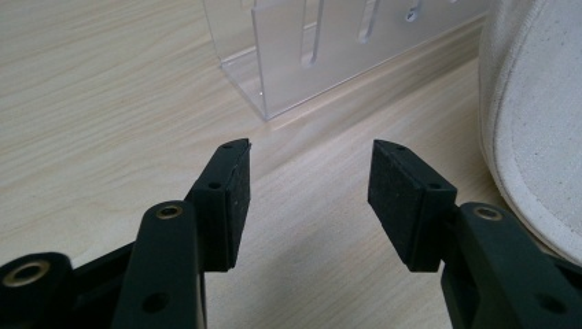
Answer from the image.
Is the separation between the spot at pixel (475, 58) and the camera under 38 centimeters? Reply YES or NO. YES
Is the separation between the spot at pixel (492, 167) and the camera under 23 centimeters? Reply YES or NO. YES
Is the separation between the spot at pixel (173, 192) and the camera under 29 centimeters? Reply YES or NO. YES
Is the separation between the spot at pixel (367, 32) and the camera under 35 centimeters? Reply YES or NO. YES
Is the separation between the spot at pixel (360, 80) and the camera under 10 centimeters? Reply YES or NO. NO
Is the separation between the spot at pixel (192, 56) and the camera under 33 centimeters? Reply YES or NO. YES
